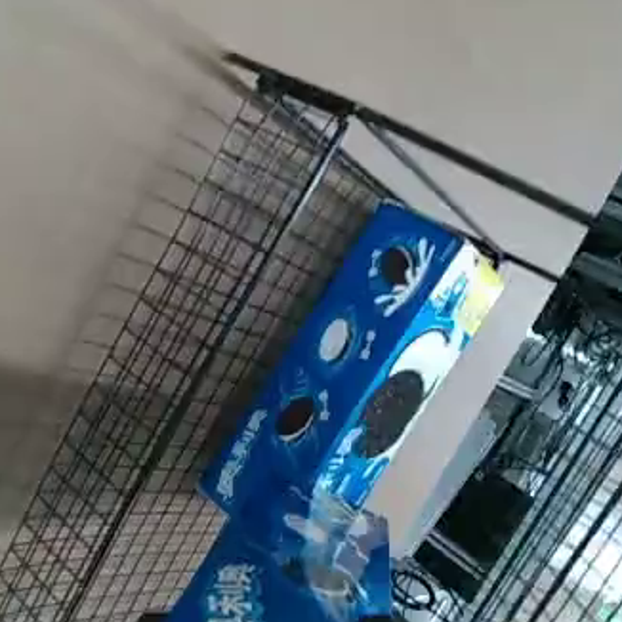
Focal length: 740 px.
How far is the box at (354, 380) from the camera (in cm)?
37.8
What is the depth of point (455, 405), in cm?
59.8
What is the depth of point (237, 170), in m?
0.300
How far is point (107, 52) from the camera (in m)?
0.236
